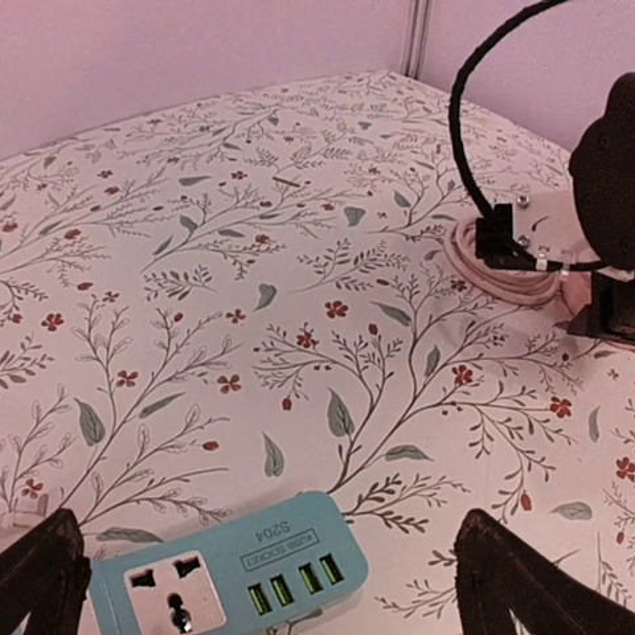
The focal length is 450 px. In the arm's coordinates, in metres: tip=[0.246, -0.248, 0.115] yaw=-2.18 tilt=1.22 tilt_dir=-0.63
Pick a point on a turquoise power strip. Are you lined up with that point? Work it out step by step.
Turquoise power strip: at (244, 576)
Where the gripper would land, going straight down: (261, 599)
Error right in the picture ≈ -0.007 m
Error up in the picture ≈ 0.010 m
Picture right, in the arm's axes = (cos(yaw), sin(yaw)) = (cos(-2.18), sin(-2.18)) = (-0.572, -0.820)
Picture up, in the arm's axes = (-sin(yaw), cos(yaw)) = (0.820, -0.572)
Move = error right × picture right + error up × picture up = -0.007 × (-0.572, -0.820) + 0.010 × (0.820, -0.572) = (0.012, 0.000) m
Goal = tip + move = (0.246, -0.248) + (0.012, 0.000) = (0.258, -0.248) m
Length of the move = √(0.012² + 0.000²) = 0.012 m
Lined up (within 0.02 m)? 0.012 < 0.02, so yes
